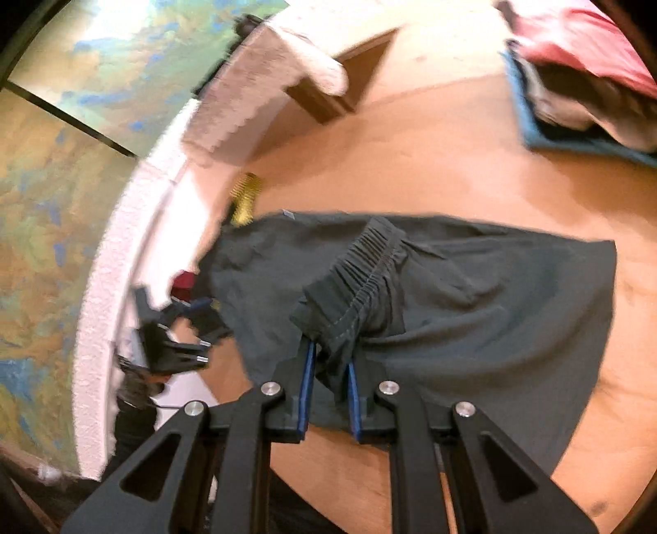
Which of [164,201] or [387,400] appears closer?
[387,400]

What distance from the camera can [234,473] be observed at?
0.044 meters

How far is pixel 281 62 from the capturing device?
14.95 inches

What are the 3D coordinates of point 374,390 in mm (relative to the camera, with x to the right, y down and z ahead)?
(15, 40, 79)

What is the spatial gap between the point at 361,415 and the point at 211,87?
75.0 cm

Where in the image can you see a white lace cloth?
(279, 78)

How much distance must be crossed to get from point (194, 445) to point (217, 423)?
1.4 centimetres

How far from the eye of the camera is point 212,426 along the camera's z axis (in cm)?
6.4

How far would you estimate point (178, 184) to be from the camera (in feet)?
2.859

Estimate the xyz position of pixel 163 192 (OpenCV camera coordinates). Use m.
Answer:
(-0.659, -0.325, 0.805)

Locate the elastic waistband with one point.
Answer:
(361, 267)

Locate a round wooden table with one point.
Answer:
[431,136]

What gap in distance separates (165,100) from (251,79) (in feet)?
2.230

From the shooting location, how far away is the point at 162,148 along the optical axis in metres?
0.780

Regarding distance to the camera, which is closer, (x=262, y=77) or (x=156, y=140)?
(x=262, y=77)

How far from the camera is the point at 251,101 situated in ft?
1.697

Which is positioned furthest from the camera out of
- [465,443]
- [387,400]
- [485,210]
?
[485,210]

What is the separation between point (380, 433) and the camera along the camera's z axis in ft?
0.211

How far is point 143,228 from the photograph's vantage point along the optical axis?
0.766 m

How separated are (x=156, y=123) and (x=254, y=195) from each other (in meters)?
0.672
